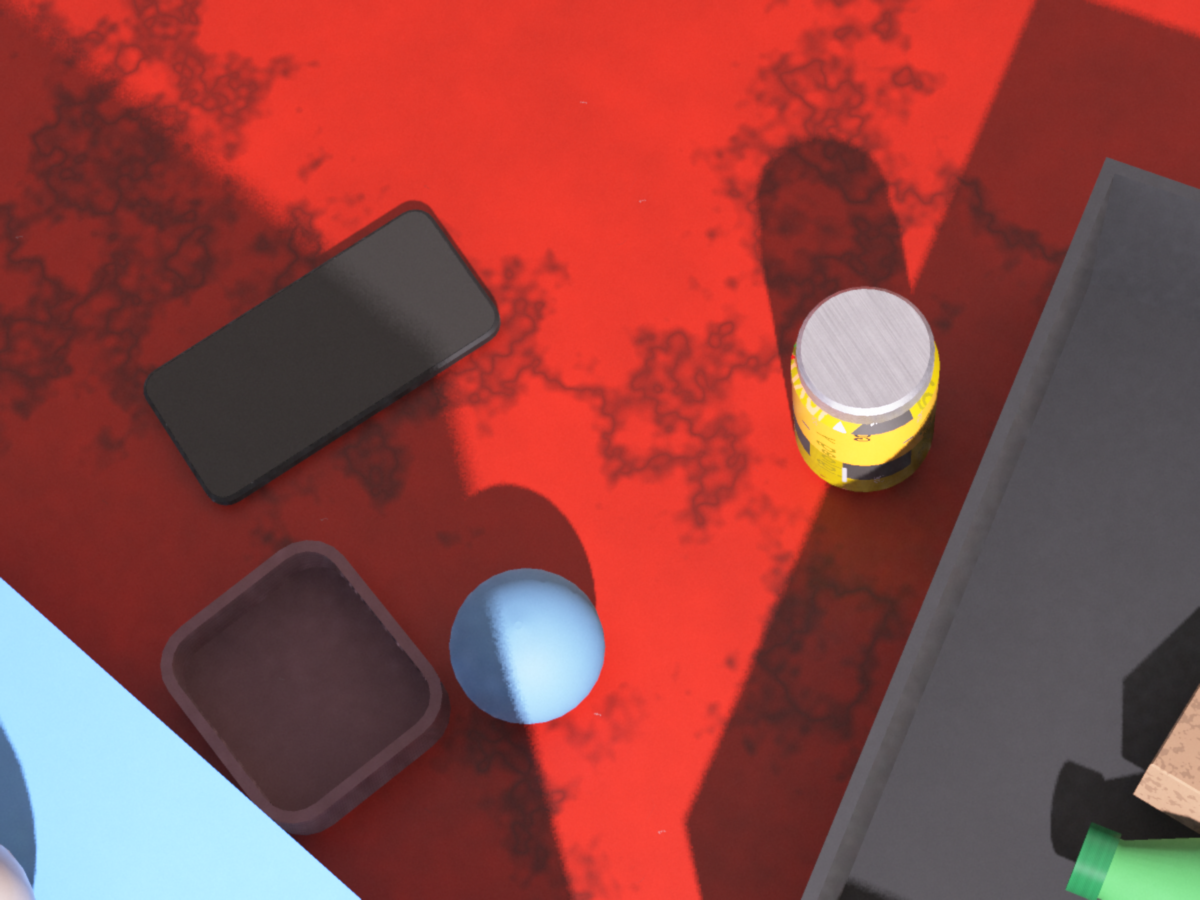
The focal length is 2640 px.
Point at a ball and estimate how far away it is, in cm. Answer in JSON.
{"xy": [527, 646], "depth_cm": 109.8}
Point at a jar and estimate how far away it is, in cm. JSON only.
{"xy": [864, 389], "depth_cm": 108.5}
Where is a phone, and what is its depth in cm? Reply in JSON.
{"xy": [321, 356], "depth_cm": 121.2}
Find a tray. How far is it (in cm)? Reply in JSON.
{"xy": [305, 687], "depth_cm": 116.6}
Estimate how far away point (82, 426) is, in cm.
122.0
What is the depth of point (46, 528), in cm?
120.5
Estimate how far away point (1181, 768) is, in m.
1.07
